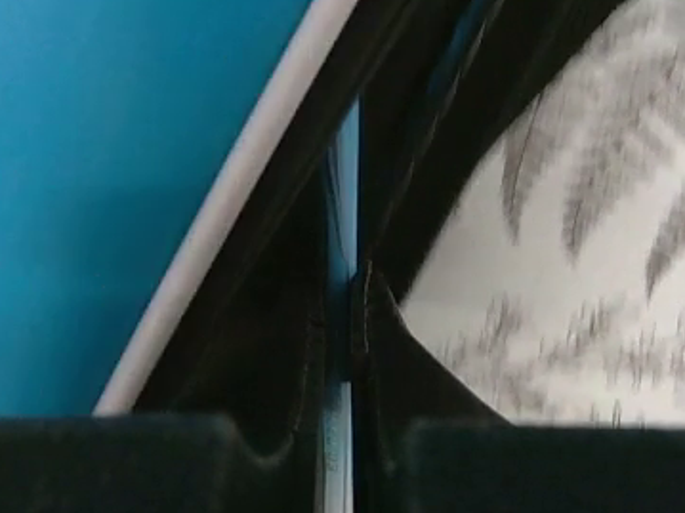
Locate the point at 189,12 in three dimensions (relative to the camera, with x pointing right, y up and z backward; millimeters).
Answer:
(-26, 41, -124)

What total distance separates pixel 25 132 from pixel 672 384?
0.474 feet

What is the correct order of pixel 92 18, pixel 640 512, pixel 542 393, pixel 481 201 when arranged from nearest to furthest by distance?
1. pixel 640 512
2. pixel 92 18
3. pixel 481 201
4. pixel 542 393

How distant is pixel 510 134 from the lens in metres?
0.141

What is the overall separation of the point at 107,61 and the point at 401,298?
77mm

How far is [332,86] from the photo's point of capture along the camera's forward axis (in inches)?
4.92

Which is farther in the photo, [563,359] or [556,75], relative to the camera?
[563,359]

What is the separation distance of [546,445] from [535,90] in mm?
111

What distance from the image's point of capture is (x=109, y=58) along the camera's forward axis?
129 mm

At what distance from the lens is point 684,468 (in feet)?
0.111

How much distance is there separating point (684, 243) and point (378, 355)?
8.1 centimetres

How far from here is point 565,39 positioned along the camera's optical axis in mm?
129

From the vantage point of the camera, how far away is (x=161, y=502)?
0.109 ft

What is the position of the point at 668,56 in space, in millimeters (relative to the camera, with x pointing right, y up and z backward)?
(58, 35, -129)

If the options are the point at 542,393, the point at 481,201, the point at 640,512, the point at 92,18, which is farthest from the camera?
the point at 542,393

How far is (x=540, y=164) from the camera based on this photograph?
0.470ft

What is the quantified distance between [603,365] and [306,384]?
0.098 meters

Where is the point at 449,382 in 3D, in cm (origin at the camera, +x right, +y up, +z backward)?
(1.3, -1.5, -9.3)

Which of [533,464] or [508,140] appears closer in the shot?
[533,464]

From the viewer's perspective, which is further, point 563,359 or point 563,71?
point 563,359

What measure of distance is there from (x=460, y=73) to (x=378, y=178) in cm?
2.7

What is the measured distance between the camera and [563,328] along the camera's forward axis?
0.163m

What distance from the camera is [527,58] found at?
13.2 cm
